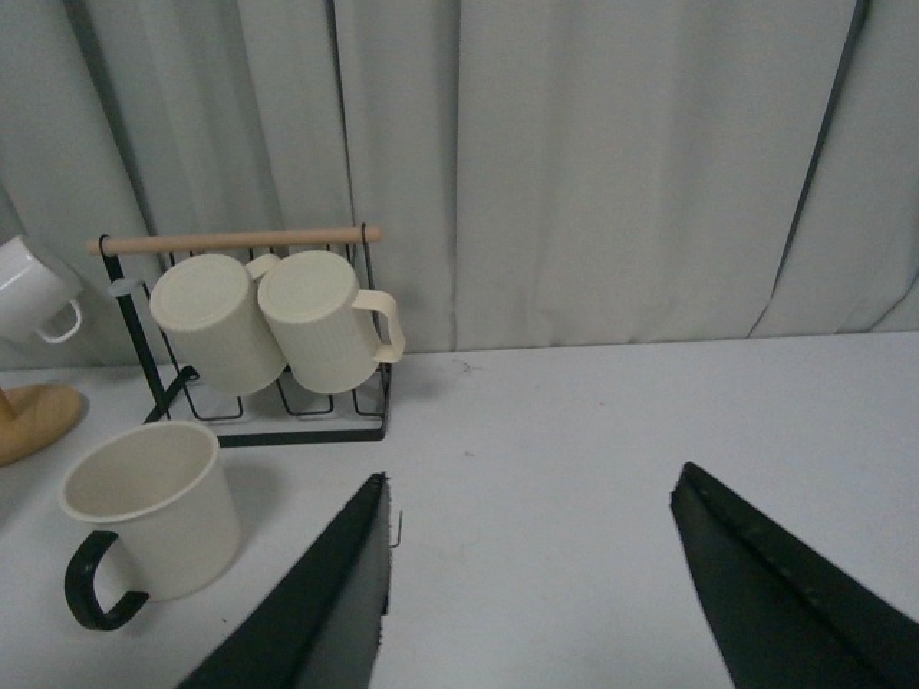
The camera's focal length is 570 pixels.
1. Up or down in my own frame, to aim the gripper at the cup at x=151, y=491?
down
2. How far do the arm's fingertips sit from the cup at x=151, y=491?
around 40.6 cm
